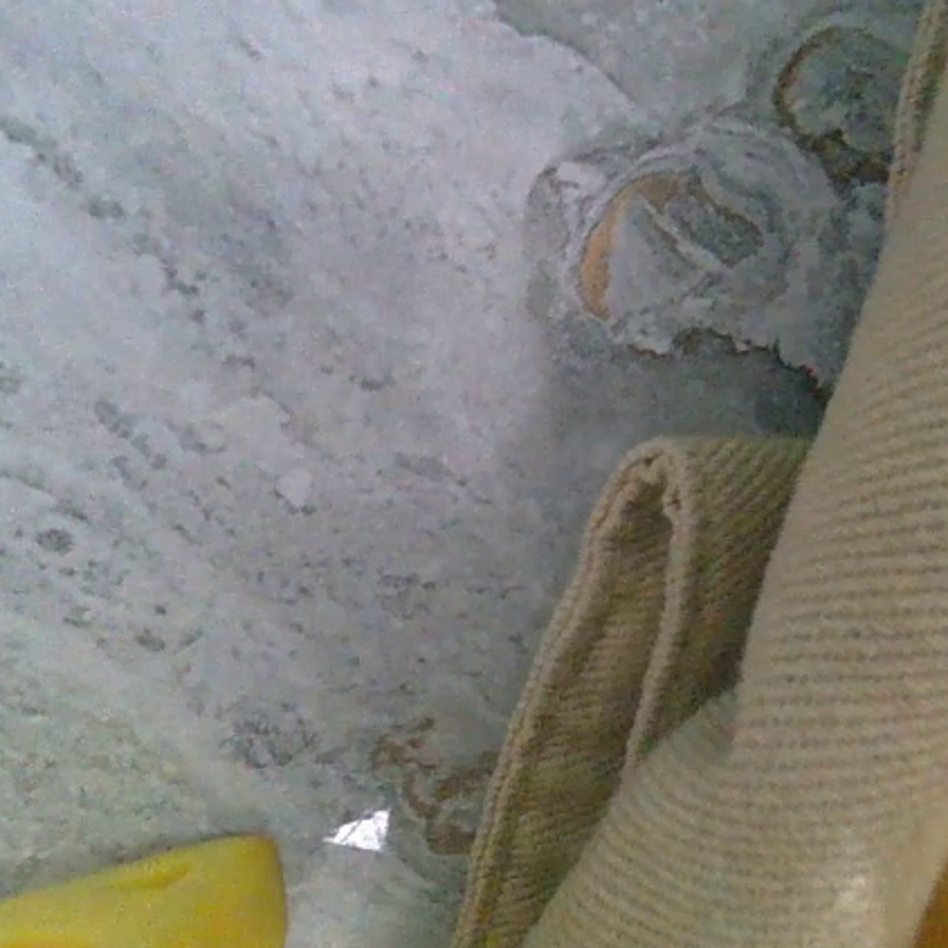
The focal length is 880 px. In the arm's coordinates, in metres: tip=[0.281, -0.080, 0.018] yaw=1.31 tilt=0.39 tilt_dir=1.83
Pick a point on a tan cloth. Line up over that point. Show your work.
Tan cloth: at (717, 931)
Where the gripper would land: (578, 872)
Error right in the picture ≈ 0.002 m
Error up in the picture ≈ 0.011 m (measured parallel to the ground, though from here the point appears below the landing spot)
Picture right, in the arm's axes = (cos(yaw), sin(yaw)) = (cos(1.31), sin(1.31)) = (0.258, 0.966)
Picture up, in the arm's axes = (-sin(yaw), cos(yaw)) = (-0.966, 0.258)
Move = error right × picture right + error up × picture up = 0.002 × (0.258, 0.966) + 0.011 × (-0.966, 0.258) = (-0.010, 0.005) m
New position = tip + move = (0.281, -0.080) + (-0.010, 0.005) = (0.271, -0.075) m
Length of the move = √((-0.010)² + 0.005²) = 0.011 m
Already lined up (within 0.02 m)? 0.011 < 0.02, so yes
